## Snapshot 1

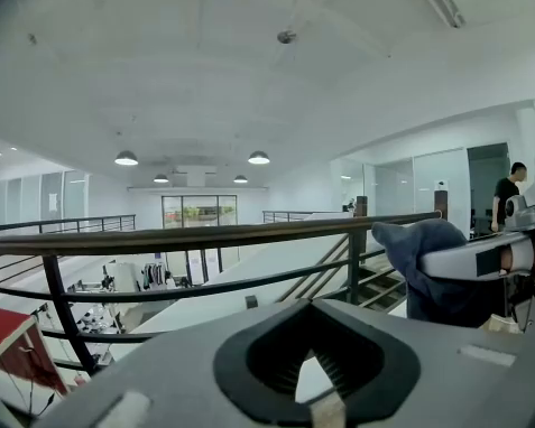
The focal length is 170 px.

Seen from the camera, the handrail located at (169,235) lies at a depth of 54 centimetres.
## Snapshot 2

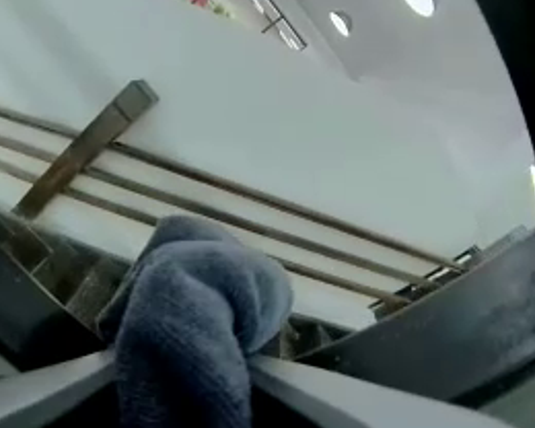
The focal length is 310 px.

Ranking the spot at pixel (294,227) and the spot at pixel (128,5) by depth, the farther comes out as the spot at pixel (294,227).
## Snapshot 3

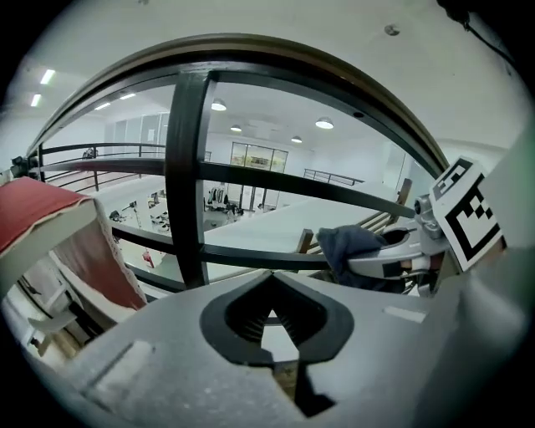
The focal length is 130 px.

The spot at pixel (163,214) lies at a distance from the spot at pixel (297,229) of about 424 centimetres.
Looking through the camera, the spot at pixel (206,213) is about 736 centimetres away.
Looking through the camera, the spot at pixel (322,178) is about 548 centimetres away.
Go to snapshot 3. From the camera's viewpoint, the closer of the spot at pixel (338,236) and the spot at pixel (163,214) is the spot at pixel (338,236).
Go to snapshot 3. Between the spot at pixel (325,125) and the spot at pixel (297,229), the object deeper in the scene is the spot at pixel (325,125).
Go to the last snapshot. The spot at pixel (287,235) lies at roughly 196 centimetres from the camera.
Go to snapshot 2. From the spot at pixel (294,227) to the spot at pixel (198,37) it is 106 centimetres.
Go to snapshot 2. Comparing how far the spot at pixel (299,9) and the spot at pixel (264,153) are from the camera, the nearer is the spot at pixel (264,153).
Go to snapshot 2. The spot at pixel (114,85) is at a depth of 131 centimetres.
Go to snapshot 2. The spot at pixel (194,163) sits 150 centimetres from the camera.
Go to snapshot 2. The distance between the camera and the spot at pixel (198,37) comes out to 126 centimetres.
